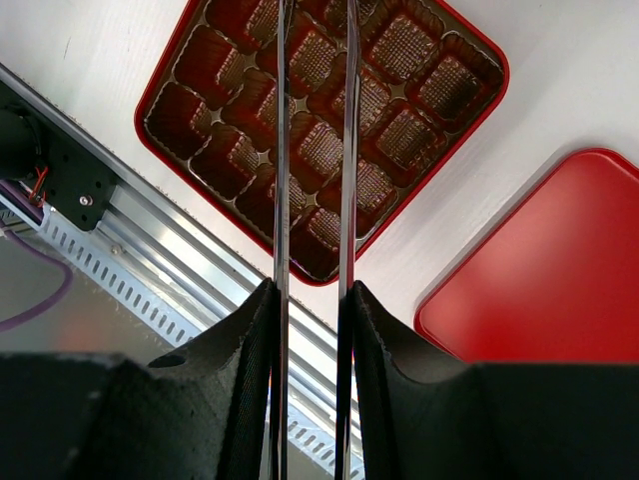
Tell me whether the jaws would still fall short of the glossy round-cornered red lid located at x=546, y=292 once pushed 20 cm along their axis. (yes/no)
No.
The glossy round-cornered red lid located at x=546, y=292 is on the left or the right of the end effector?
Right.
